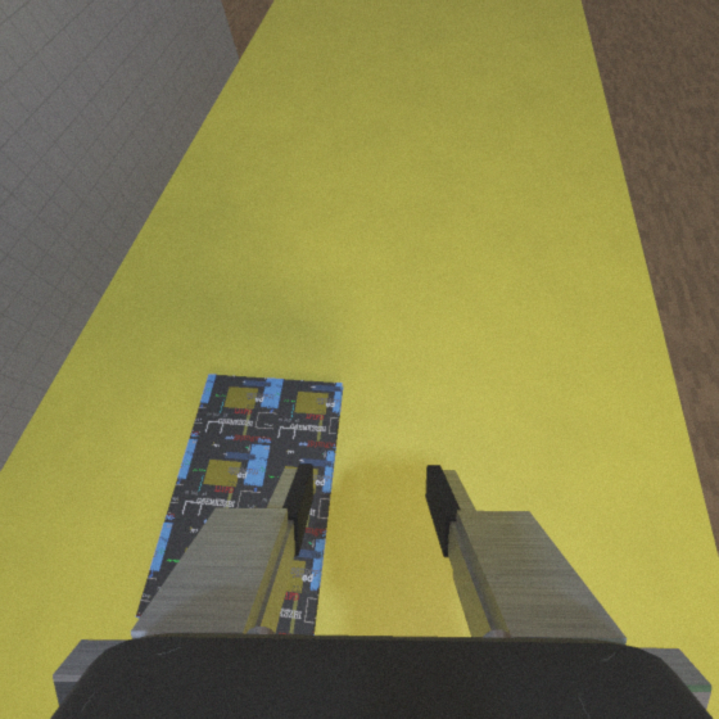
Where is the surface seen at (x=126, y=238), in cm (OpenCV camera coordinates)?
(-50.1, -26.1, 70.3)

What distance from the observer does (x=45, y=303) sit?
56.1 centimetres

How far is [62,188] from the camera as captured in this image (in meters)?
0.564

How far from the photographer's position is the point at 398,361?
11.58 inches

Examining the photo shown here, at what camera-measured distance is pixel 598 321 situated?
0.984ft

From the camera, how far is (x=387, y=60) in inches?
19.93

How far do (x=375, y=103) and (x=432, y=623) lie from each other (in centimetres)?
58.9

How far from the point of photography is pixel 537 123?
423mm

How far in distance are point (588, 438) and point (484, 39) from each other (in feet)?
2.057

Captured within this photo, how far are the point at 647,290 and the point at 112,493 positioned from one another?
0.503 m

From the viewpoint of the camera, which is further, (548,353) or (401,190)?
(401,190)

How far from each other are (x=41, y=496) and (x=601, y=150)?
67.0cm

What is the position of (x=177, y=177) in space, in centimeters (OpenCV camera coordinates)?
(-23.1, -23.1, 41.6)

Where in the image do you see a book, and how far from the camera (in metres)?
(248, 471), 0.251 metres

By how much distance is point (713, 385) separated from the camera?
0.915 meters

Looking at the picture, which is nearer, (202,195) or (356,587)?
(356,587)

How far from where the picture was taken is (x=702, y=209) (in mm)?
1182

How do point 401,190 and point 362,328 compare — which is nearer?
point 362,328
